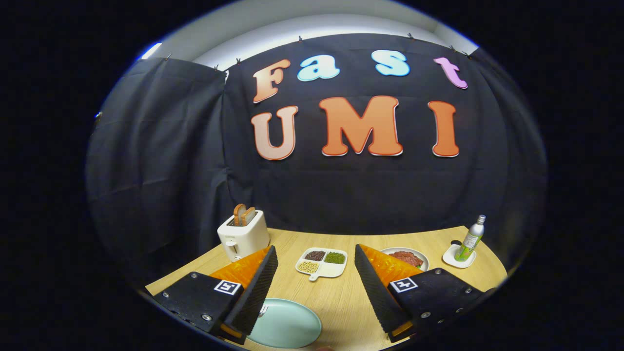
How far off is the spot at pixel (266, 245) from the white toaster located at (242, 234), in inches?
8 in
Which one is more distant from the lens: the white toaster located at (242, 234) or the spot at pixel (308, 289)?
the white toaster located at (242, 234)
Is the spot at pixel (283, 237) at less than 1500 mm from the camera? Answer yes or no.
yes
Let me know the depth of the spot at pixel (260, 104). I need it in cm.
80 cm
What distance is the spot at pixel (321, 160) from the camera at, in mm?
751 mm
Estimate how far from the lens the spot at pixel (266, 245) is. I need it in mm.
591 mm
